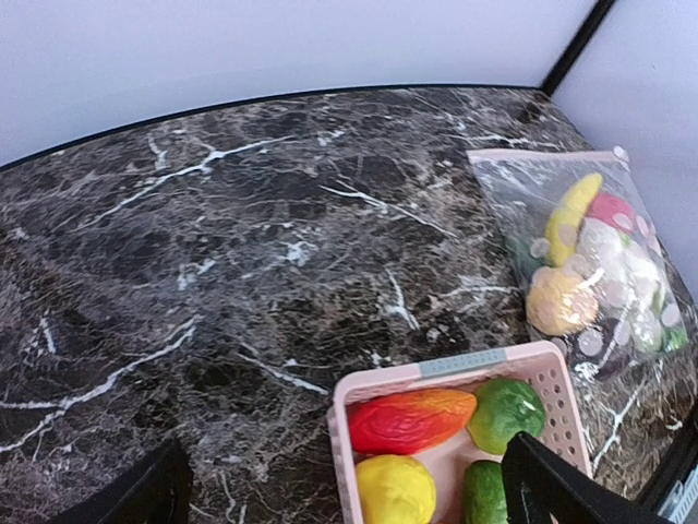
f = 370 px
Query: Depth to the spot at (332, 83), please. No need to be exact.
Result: ~54 centimetres
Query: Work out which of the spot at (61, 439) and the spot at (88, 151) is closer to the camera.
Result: the spot at (61, 439)
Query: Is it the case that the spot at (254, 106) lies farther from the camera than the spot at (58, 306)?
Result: yes
